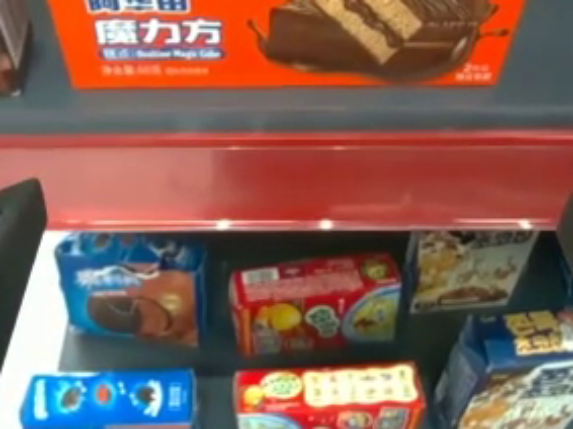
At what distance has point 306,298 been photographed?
566 millimetres

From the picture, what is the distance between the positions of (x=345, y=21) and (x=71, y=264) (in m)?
0.391

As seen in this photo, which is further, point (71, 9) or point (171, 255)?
point (171, 255)

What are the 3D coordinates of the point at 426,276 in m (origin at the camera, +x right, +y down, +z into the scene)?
(0.130, 0.058, 0.623)

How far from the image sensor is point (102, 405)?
499 millimetres

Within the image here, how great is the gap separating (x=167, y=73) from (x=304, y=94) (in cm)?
5.4

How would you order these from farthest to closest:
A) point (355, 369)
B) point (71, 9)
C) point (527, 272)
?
1. point (527, 272)
2. point (355, 369)
3. point (71, 9)

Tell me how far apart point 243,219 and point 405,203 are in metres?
0.066

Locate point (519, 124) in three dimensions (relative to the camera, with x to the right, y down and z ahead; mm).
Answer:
(89, -34, 261)

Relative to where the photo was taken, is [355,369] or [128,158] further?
[355,369]

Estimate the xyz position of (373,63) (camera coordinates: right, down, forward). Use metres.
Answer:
(0.033, -0.058, 0.260)

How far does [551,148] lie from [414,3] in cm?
7.7

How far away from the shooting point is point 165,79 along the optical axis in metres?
0.262

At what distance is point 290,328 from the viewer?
1.942 feet

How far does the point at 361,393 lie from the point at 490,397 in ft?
0.326

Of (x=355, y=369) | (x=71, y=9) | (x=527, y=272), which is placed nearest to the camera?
(x=71, y=9)

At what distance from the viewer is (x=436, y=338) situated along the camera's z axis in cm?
63.5

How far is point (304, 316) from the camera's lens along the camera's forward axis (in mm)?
582

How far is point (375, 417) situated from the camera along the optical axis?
20.74 inches

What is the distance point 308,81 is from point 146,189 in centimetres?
7.7

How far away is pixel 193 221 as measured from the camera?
0.272 metres

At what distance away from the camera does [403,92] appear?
0.265m

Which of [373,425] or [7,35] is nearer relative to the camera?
[7,35]
